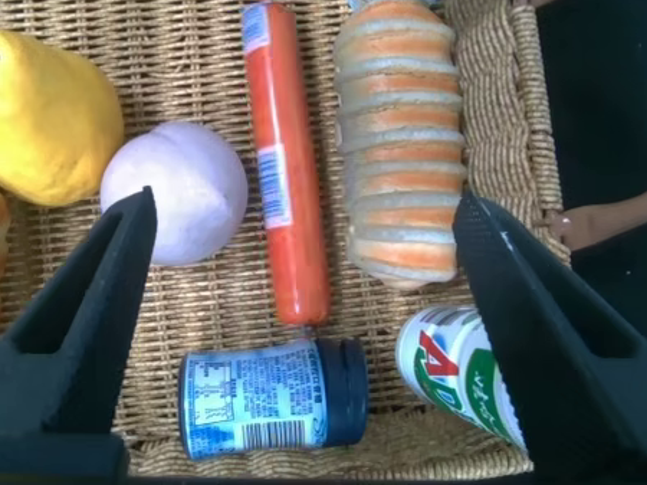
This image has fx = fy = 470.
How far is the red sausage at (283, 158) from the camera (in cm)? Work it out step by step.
Actual size ≈ 2.8 cm
Edges: (257, 162), (313, 155)
Size in pixels = √((313 - 257)² + (162 - 155)²) = 56 px
Distance from the camera = focal length · actual size / size in pixels = 470 · 2.8 / 56 = 23.5 cm
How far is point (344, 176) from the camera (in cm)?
24.7
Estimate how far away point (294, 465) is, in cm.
20.5
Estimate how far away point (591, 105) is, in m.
0.270
